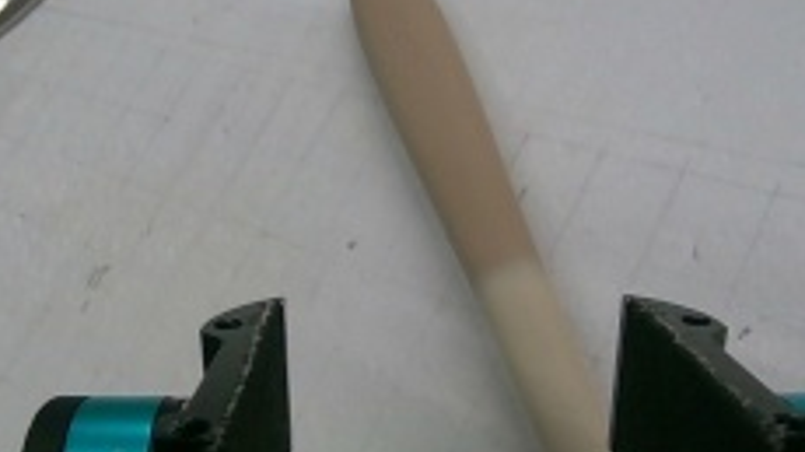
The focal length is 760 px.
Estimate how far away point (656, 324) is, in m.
0.087
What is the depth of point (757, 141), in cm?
16.7
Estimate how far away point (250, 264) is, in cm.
20.7
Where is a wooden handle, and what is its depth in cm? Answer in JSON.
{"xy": [421, 78], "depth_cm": 18.7}
